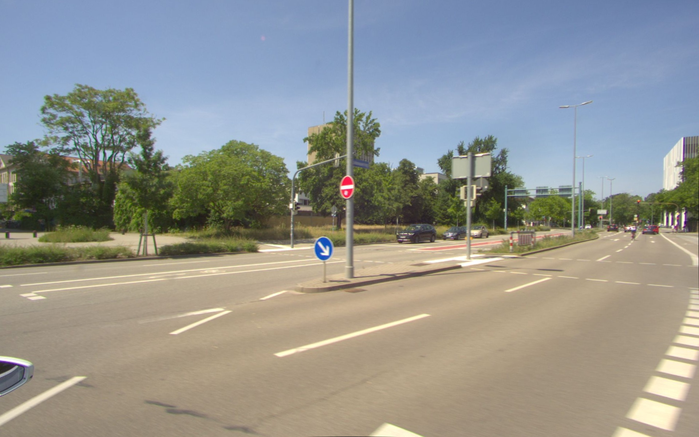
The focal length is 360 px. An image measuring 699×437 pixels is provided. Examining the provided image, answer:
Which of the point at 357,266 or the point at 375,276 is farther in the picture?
the point at 357,266

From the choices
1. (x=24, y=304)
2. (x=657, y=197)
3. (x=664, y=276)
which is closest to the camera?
(x=24, y=304)

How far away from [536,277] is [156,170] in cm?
1799

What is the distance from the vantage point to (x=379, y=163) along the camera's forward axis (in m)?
42.1

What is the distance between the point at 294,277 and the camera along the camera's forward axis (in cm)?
1120

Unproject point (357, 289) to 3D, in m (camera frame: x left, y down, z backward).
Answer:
(-0.19, 1.53, -8.87)

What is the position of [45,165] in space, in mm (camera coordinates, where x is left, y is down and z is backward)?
(37285, -7064, -43763)

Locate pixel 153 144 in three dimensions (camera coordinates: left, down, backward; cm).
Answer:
(1023, -402, -1862)

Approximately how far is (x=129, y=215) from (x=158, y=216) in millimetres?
5868

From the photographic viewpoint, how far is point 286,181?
27946 millimetres

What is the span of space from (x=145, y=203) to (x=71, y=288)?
396 inches

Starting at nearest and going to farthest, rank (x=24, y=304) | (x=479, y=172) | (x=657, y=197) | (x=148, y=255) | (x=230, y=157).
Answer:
(x=24, y=304)
(x=479, y=172)
(x=148, y=255)
(x=230, y=157)
(x=657, y=197)

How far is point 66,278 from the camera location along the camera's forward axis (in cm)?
1130

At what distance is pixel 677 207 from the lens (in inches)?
2865

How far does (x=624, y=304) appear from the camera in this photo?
7.06 meters

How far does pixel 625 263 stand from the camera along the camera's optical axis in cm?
1411

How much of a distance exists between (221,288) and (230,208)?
61.9 ft

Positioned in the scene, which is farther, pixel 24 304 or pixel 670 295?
pixel 670 295

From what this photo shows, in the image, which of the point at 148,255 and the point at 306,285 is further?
the point at 148,255

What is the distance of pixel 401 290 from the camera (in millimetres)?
8708

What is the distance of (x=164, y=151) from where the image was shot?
18.5 meters

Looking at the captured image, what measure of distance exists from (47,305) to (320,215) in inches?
1502

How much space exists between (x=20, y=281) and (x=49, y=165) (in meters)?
47.1
